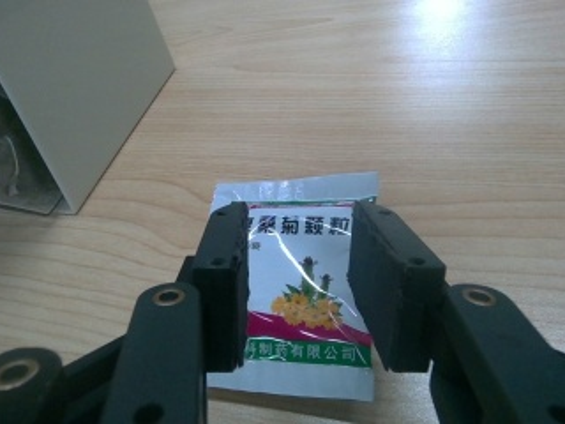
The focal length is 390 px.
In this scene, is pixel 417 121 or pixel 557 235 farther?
pixel 417 121

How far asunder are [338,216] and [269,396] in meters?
0.066

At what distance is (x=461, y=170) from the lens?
0.532ft

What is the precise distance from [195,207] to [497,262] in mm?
123

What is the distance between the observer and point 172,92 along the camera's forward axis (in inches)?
9.40

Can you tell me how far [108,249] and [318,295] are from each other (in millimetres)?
99

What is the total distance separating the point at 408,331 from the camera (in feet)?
0.245

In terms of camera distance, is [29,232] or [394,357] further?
[29,232]

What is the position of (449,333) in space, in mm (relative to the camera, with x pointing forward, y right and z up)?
(67, 29, -21)

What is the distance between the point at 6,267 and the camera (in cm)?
17.2

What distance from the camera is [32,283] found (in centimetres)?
16.4

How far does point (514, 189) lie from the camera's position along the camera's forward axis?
0.500 feet

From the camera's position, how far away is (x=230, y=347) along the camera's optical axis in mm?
78

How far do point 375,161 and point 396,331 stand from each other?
0.360ft

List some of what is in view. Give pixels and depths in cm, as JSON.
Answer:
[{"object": "sachet", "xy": [295, 285], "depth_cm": 13.2}]

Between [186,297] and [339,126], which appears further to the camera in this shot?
[339,126]

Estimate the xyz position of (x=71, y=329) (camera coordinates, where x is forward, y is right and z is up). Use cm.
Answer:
(14.7, -8.3, -4.6)

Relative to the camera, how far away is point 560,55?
0.194 meters
